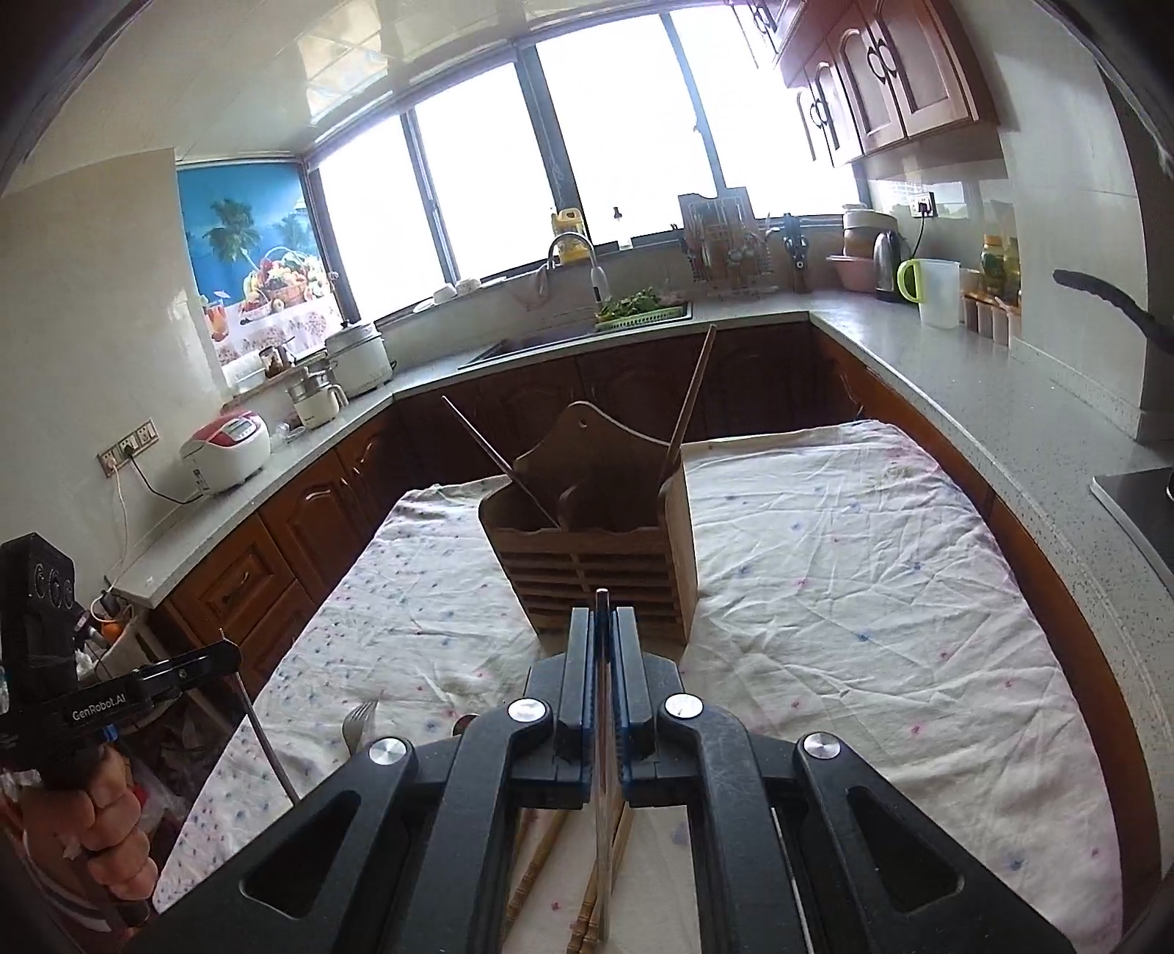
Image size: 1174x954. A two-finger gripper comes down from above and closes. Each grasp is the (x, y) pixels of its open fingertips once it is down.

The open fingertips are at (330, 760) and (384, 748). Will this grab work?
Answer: No

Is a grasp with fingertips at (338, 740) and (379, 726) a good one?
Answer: Yes

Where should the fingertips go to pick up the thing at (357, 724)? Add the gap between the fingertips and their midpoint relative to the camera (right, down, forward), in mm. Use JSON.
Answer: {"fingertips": [[340, 733], [378, 725]], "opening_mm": 45, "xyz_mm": [-215, 204, 330]}

